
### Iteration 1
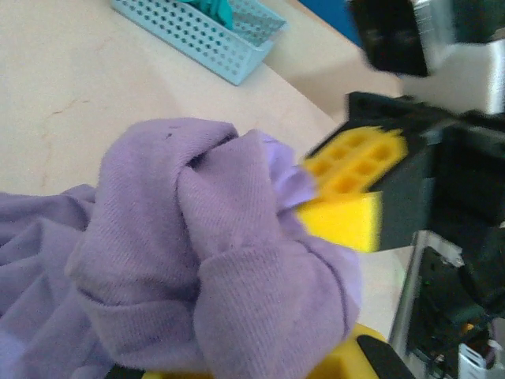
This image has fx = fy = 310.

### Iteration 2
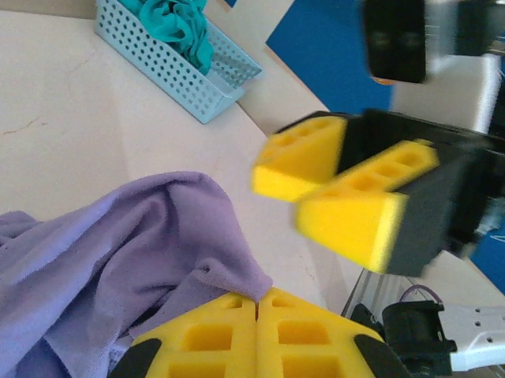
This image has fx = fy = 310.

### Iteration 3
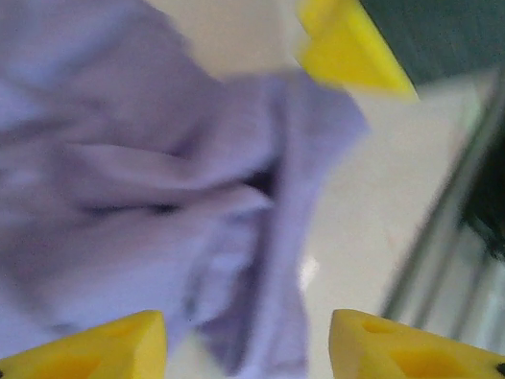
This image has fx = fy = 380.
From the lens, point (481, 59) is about 10.2 centimeters away.
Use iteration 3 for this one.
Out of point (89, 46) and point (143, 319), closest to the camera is point (143, 319).
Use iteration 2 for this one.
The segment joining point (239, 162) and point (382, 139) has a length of 42.8 centimeters.
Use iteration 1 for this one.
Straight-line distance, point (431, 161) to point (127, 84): 42.3 centimeters.
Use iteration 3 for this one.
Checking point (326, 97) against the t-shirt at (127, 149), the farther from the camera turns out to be point (326, 97).
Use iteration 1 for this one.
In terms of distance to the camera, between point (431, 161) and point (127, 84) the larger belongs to point (127, 84).
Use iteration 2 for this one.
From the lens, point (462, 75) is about 14.4 centimeters away.
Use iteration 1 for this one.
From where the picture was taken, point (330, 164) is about 15.8 centimeters away.
